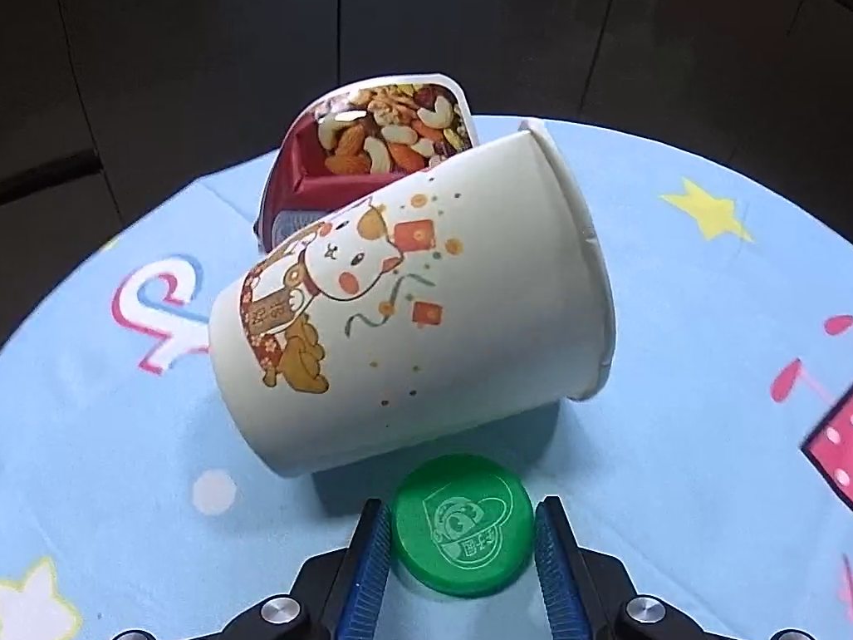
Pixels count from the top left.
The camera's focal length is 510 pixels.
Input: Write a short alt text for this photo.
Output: A gripper reaches around a round cap in front of a tipped paper cup and a packet of nuts on a patterned cloth.
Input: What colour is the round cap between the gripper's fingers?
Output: Green
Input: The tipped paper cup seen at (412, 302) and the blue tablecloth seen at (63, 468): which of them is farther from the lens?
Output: the blue tablecloth
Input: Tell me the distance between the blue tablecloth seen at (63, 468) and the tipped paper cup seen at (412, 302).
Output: 12.5cm
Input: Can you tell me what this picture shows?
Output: It shows a round table with a patterned cover holding a paper cup on its side, a snack packet with nuts pictured on it, and a round cap between two gripper fingers.
